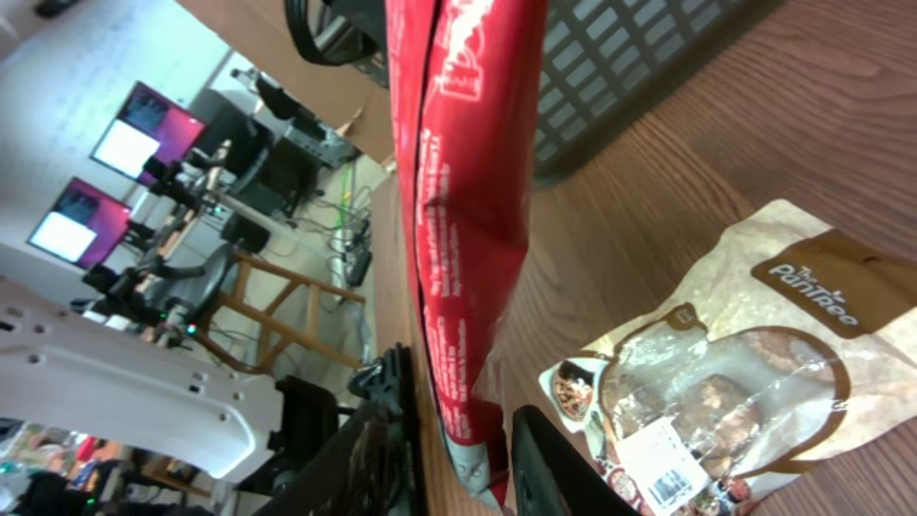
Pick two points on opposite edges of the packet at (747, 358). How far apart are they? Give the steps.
Real span: about 14.1 cm
Endpoints: (692, 266), (813, 467)
Span in pixels = sqrt((813 - 692)^2 + (467 - 266)^2) = 235 px
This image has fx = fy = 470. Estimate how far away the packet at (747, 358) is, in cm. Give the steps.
Depth = focal length * real span / span in pixels = 470 * 14.1 / 235 = 28.2 cm
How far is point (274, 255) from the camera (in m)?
3.759
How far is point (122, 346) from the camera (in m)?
0.291
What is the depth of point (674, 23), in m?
0.398
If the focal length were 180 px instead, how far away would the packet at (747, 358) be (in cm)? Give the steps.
Depth = focal length * real span / span in pixels = 180 * 14.1 / 235 = 10.8 cm
